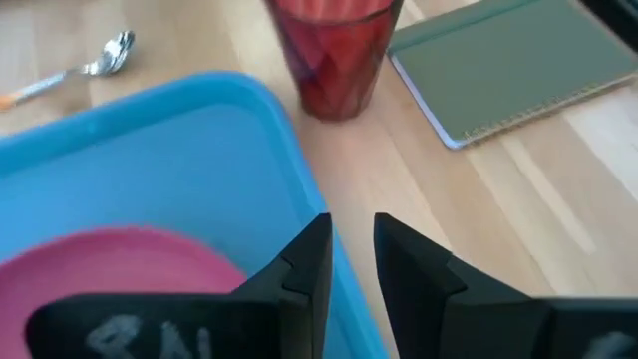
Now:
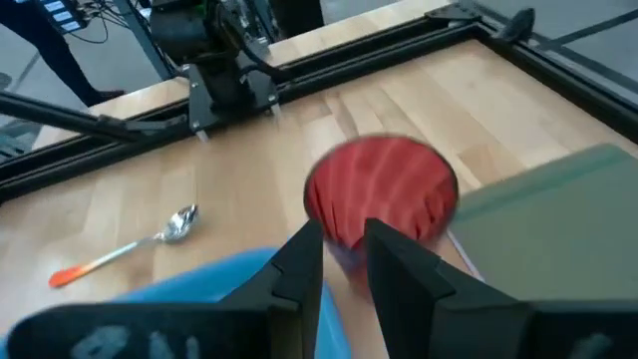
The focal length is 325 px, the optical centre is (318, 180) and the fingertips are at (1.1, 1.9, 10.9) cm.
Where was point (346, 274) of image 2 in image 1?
[298, 87]
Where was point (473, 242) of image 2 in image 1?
[419, 71]
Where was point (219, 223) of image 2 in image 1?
[159, 53]
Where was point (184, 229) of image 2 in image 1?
[122, 58]
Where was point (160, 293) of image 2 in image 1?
[102, 117]
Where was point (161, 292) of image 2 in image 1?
[103, 115]
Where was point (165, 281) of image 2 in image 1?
[106, 105]
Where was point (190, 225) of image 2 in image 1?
[128, 54]
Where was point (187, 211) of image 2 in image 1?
[123, 37]
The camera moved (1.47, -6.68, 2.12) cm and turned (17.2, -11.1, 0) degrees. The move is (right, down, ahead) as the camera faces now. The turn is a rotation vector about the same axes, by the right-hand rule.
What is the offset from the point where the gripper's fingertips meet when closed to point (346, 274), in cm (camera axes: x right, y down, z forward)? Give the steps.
Match in image 1: (298, 87)
Lens distortion: small
Without the rotation = (298, 87) rotated by (-17.2, 11.1, 0) degrees = (361, 187)
Parallax in y = 187 − 274 = -87 px
Pixels from centre = 187 − 180 = 7 px
Depth = (focal length × move down − pixels from centre × move ahead) ÷ parallax = (325 × (-6.68) − 7 × 2.12) ÷ (-87) = (-2171 − 14.84) ÷ (-87) = -2185.84 ÷ (-87) = 25.1 cm
Right of the camera = (x − centre x) × depth ÷ focal length = (346 − 318) × 25.1 ÷ 325 = 2.2 cm
Down from the camera = (y − centre y) × depth ÷ focal length = (274 − 180) × 25.1 ÷ 325 = 7.3 cm
Offset = (right, down, depth) − fingertips = (2.2, 7.3, 25.1) − (1.1, 1.9, 10.9) = (1.1, 5.4, 14.2) cm
Would closing now pinch that exact spot? no
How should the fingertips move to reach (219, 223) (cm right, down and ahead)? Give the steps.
Match in image 1: (159, 53)
Lens distortion: small
Without the rotation = (159, 53) rotated by (-17.2, 11.1, 0) degrees = (239, 161)
Parallax in y = 161 − 223 = -62 px
Pixels from centre = 161 − 180 = -19 px
Depth = (focal length × move down − pixels from centre × move ahead) ÷ parallax = (325 × (-6.68) − (-19) × 2.12) ÷ (-62) = (-2171 − (-40.28)) ÷ (-62) = -2130.72 ÷ (-62) = 34.4 cm
Right of the camera ≈ -10.5 cm
Down from the camera ≈ 4.7 cm
Offset = (right, down, depth) − fingertips = (-10.5, 4.7, 34.4) − (1.1, 1.9, 10.9) = (-11.6, 2.8, 23.5) cm
Would closing now pinch that exact spot? no
